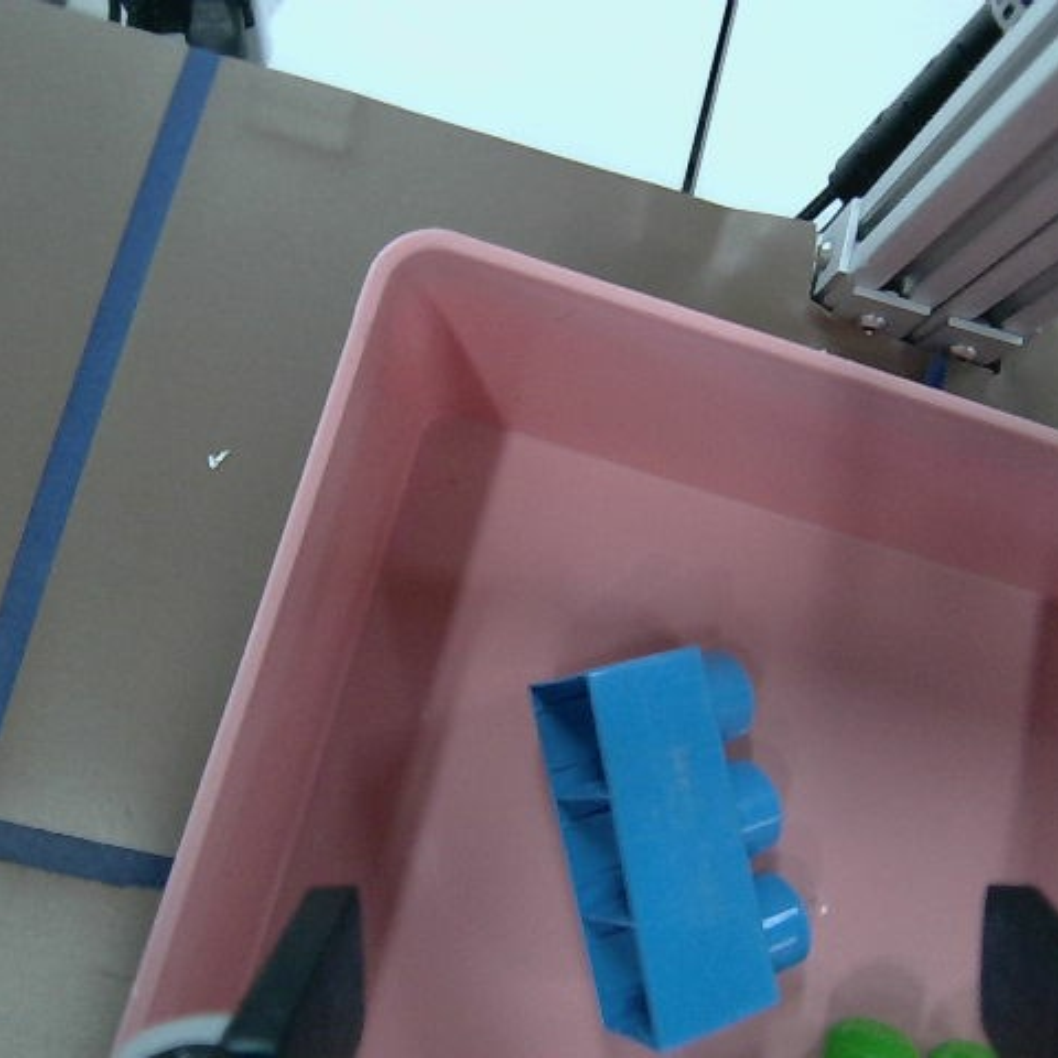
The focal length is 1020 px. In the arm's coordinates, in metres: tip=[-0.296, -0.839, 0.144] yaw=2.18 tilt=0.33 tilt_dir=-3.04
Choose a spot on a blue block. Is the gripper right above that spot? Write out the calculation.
Blue block: at (673, 860)
Where the gripper would land: (575, 819)
Gap right in the picture ≈ 0.024 m
Gap up in the picture ≈ -0.009 m
Picture right, in the arm's axes = (cos(yaw), sin(yaw)) = (cos(2.18), sin(2.18)) = (-0.572, 0.820)
Picture up, in the arm's axes = (-sin(yaw), cos(yaw)) = (-0.820, -0.572)
Move = gap right × picture right + gap up × picture up = 0.024 × (-0.572, 0.820) + (-0.009) × (-0.820, -0.572) = (-0.006, 0.025) m
New position = tip + move = (-0.296, -0.839) + (-0.006, 0.025) = (-0.302, -0.814) m
Length of the move = √((-0.006)² + 0.025²) = 0.026 m
Lined up (within 0.02 m)? 0.026 ≥ 0.02, so no
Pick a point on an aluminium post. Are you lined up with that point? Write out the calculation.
Aluminium post: at (1037, 179)
Where the gripper would land: (575, 819)
Gap right in the picture ≈ 0.102 m
Gap up in the picture ≈ 0.153 m
Picture right, in the arm's axes = (cos(yaw), sin(yaw)) = (cos(2.18), sin(2.18)) = (-0.572, 0.820)
Picture up, in the arm's axes = (-sin(yaw), cos(yaw)) = (-0.820, -0.572)
Move = gap right × picture right + gap up × picture up = 0.102 × (-0.572, 0.820) + 0.153 × (-0.820, -0.572) = (-0.184, -0.004) m
New position = tip + move = (-0.296, -0.839) + (-0.184, -0.004) = (-0.480, -0.843) m
Length of the move = √((-0.184)² + (-0.004)²) = 0.184 m
Lined up (within 0.02 m)? 0.184 ≥ 0.02, so no
